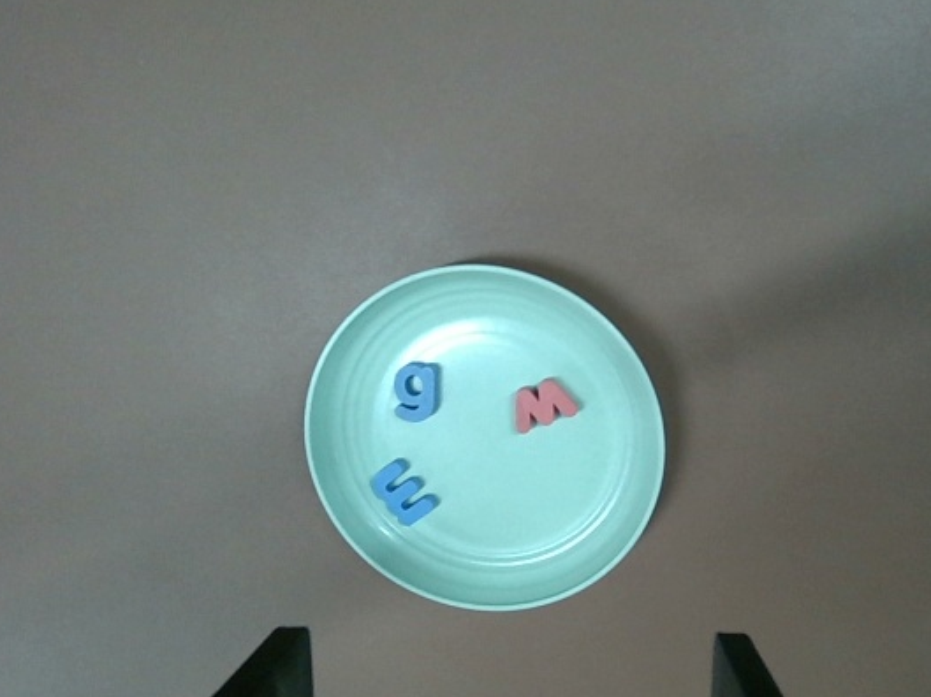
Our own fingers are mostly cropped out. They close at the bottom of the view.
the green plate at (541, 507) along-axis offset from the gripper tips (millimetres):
238
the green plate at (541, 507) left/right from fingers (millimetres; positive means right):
+1
